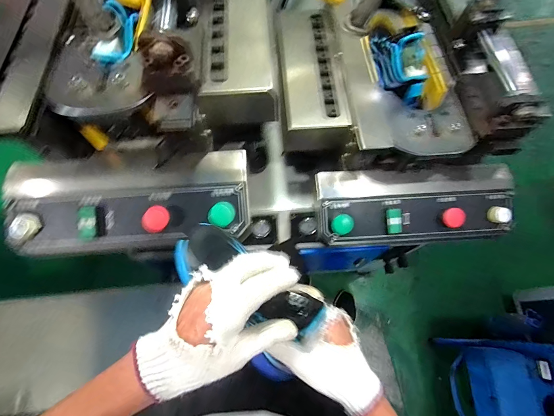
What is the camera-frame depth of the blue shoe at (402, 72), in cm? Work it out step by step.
Edges: (412, 26), (412, 107)
Physical size across the line of sight ≈ 18.1 cm
Size in pixels = 107 - 26 = 81 px
Focal length ≈ 270 px
Distance = focal length · physical size / size in pixels = 270 · 18.1 / 81 = 60.3 cm
